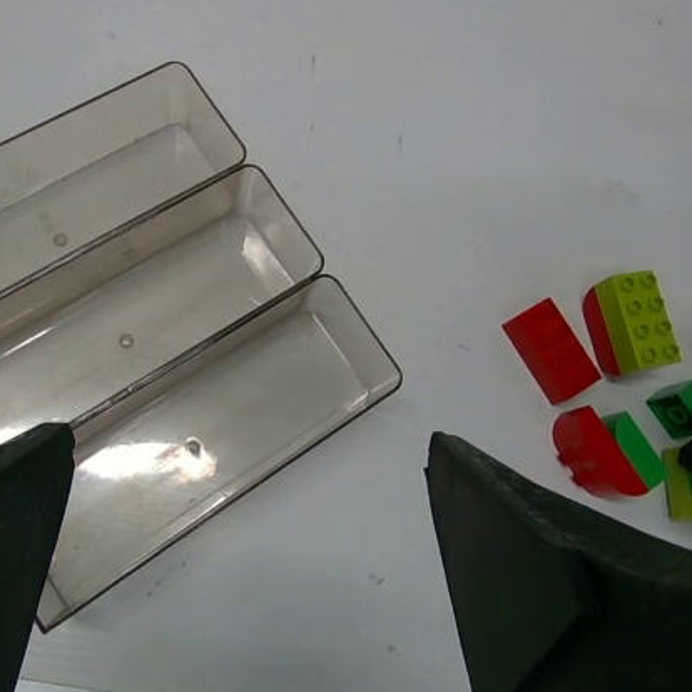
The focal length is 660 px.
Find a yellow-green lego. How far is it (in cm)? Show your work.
Position in the image: (630, 296)
Edge pixels: (623, 275), (652, 367)
Span in pixels = √((652 − 623)² + (367 − 275)²) = 96 px
Real span ≈ 6.3 cm
Depth = focal length × real span / span in pixels = 660 × 6.3 / 96 = 43.3 cm
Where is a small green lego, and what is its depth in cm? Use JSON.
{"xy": [686, 410], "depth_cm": 42.2}
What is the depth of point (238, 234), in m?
0.434
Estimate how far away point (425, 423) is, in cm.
42.3
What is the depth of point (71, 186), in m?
0.426
